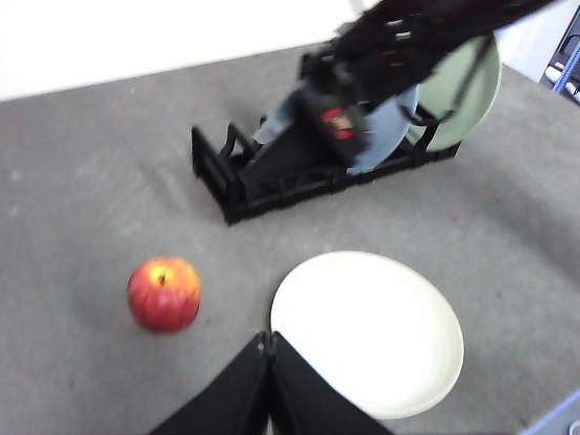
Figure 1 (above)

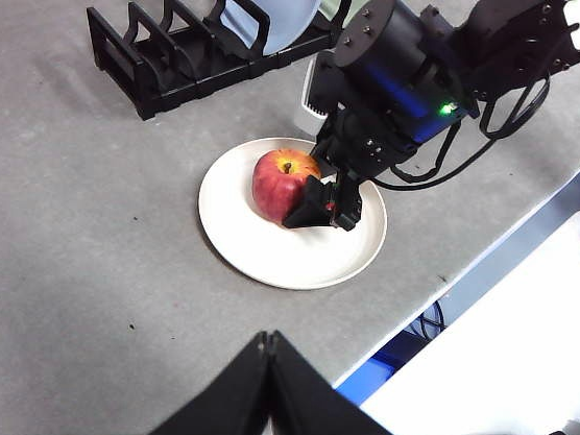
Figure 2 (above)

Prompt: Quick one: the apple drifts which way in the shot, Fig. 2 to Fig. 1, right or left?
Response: Left

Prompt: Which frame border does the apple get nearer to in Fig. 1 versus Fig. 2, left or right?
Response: Left

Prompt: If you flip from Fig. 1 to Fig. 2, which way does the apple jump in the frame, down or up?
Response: Up

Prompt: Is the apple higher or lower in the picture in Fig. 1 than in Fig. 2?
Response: Lower

